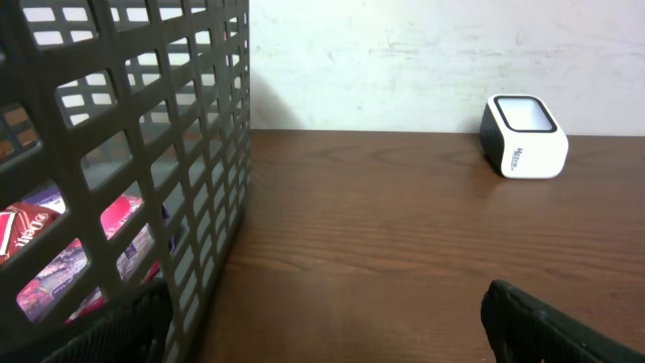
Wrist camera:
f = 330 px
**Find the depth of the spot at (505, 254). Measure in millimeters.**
337 millimeters

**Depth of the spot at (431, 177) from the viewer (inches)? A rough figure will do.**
18 inches

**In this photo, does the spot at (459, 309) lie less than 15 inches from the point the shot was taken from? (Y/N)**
Y

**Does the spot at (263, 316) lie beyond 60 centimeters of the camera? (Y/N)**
N

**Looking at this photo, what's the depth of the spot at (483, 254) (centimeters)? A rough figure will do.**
34 centimeters

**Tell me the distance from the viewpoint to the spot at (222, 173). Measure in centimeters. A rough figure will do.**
29 centimeters

